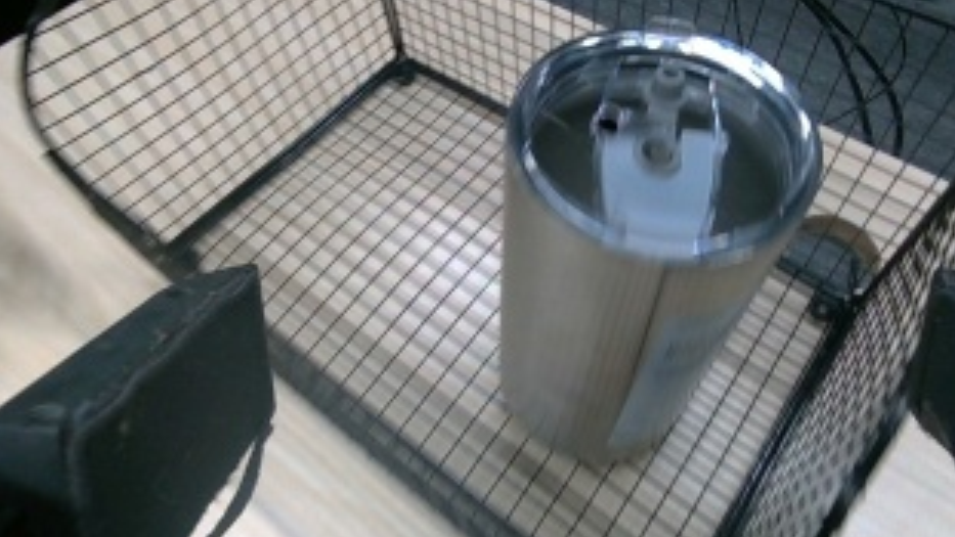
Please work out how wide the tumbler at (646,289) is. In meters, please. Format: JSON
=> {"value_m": 0.085}
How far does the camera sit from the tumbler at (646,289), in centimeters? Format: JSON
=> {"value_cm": 17.9}
